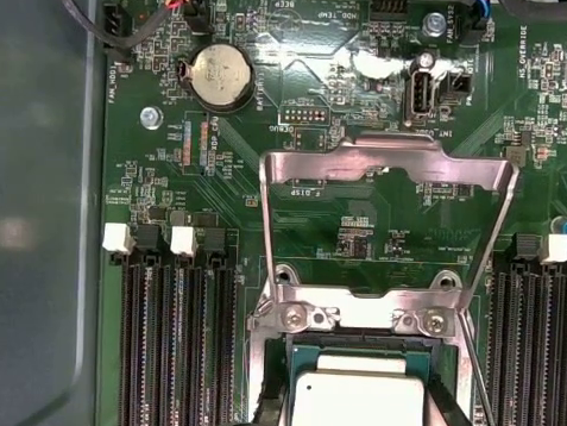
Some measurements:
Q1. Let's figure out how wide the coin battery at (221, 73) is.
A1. 2.2 cm

